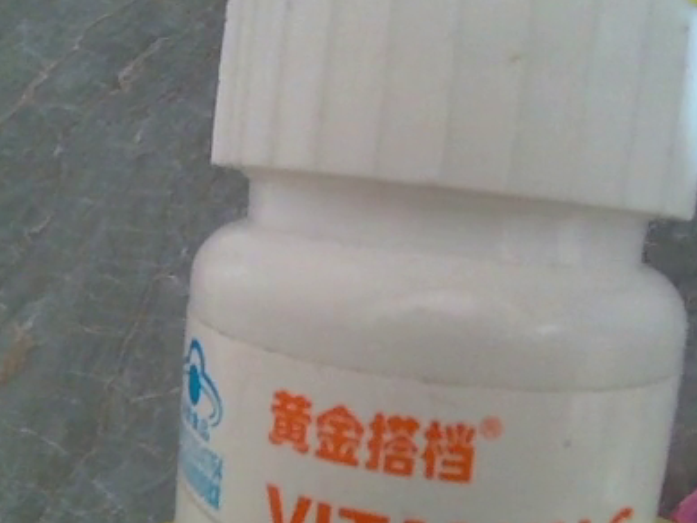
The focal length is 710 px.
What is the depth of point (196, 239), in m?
0.307
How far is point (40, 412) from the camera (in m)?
0.271
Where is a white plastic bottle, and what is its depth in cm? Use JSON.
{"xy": [436, 341], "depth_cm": 5.0}
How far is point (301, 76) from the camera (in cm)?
5.3
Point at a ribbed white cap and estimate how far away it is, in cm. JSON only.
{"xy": [439, 63], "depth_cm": 4.9}
